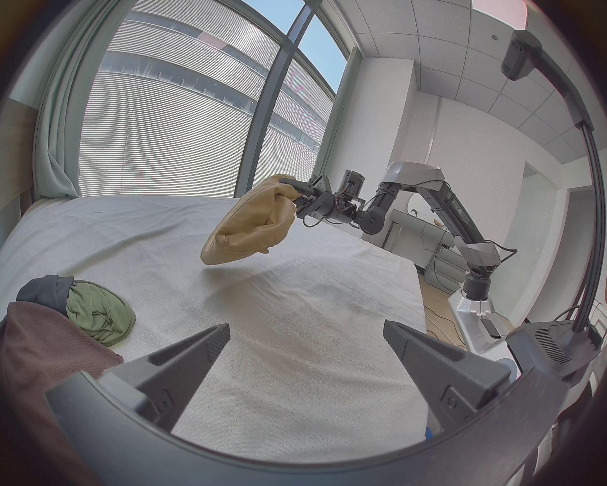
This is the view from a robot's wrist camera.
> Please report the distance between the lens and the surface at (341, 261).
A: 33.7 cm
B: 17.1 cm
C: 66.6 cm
C
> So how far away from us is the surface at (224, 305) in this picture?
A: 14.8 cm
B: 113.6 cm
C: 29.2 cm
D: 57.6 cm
C
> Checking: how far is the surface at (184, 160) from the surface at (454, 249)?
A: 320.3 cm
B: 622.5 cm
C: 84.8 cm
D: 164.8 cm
A
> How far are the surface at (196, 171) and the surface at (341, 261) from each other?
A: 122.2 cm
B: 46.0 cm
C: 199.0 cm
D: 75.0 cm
A
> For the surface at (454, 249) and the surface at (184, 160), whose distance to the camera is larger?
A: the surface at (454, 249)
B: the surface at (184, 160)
A
